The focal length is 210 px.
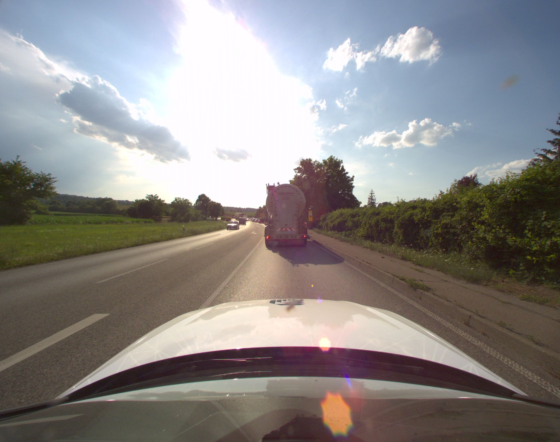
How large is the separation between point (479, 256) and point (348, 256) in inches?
149

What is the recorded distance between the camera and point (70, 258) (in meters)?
8.64

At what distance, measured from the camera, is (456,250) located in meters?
6.61

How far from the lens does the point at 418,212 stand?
8.45 metres

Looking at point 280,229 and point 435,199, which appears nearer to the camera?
point 435,199

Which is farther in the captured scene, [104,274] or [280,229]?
[280,229]

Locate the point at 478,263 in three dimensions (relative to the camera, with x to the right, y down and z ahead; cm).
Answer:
(502, 111, 541)

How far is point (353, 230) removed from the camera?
1481 cm

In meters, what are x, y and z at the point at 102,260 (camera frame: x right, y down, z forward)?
(-7.06, 1.57, 8.14)

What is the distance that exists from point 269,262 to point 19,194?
1758 inches

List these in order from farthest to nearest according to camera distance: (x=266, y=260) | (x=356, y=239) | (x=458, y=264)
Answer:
(x=356, y=239) > (x=266, y=260) > (x=458, y=264)

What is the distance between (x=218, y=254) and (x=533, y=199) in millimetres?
10193

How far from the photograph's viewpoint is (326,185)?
36.3 m

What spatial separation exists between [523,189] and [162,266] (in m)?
10.1

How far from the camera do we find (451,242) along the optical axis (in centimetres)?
687

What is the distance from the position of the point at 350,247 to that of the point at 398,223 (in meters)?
2.51

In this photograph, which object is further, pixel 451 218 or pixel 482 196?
pixel 451 218

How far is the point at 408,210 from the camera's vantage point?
32.3ft

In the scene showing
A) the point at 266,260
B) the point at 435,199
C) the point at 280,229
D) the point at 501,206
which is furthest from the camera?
the point at 280,229

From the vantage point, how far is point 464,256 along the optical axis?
6.02 m

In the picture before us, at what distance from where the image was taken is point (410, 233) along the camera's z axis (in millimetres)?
8828

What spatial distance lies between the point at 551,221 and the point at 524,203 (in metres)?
0.77

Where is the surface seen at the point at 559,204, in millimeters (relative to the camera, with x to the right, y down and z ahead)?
(5714, -316, 4347)
